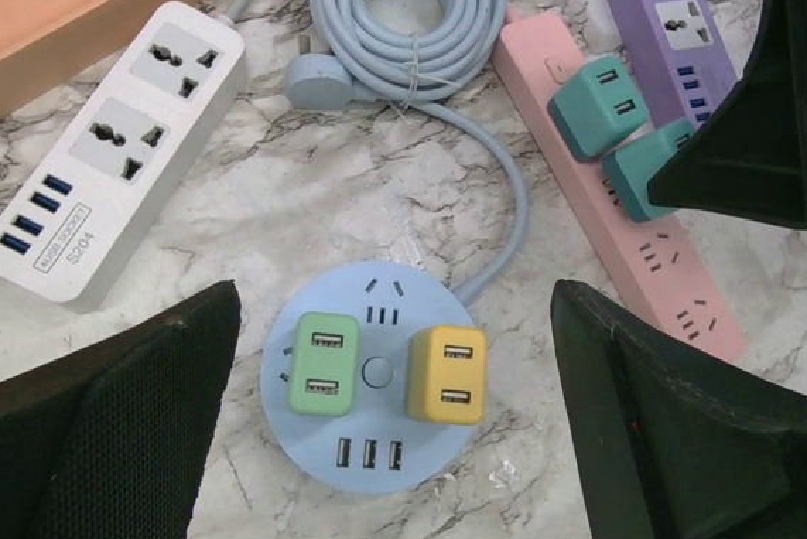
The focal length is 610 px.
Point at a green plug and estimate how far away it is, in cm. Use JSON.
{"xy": [318, 362], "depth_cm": 24.1}
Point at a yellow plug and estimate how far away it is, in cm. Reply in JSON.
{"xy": [448, 372], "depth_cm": 25.2}
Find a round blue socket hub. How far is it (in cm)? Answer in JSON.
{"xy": [421, 294], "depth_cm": 30.5}
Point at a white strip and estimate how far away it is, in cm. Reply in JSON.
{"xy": [110, 146], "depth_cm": 28.8}
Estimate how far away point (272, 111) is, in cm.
34.3
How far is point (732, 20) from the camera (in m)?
0.441
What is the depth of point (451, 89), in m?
0.351
